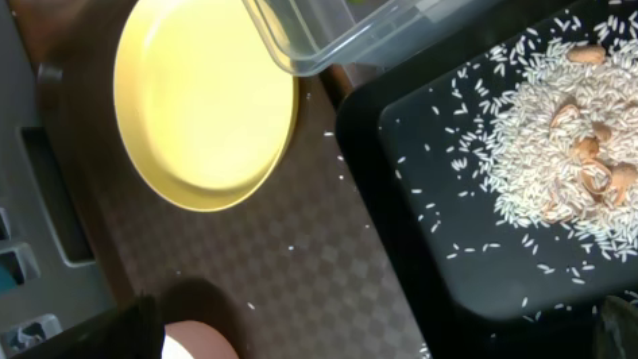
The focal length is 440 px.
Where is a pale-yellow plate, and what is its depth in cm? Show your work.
Pixel: (207, 99)
Endpoints: (138, 2), (256, 189)
Span in the image = √((256 - 138)² + (189 - 2)²) = 221 px
Physical span ≈ 17.9 cm
Depth = focal length · physical span / span in the image = 440 · 17.9 / 221 = 35.6 cm
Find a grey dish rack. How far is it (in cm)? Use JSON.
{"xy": [12, 227], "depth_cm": 38.7}
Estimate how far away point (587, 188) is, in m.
0.242
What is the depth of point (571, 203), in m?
0.246
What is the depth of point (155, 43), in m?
0.362
